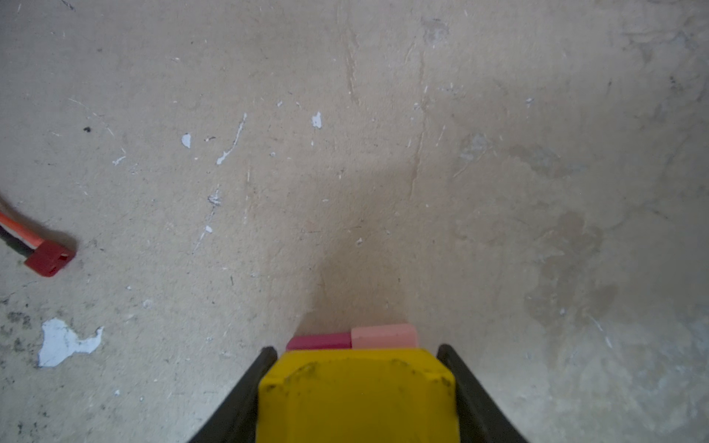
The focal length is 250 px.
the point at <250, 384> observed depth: 74 mm
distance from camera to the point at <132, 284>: 125 mm
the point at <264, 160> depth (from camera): 134 mm
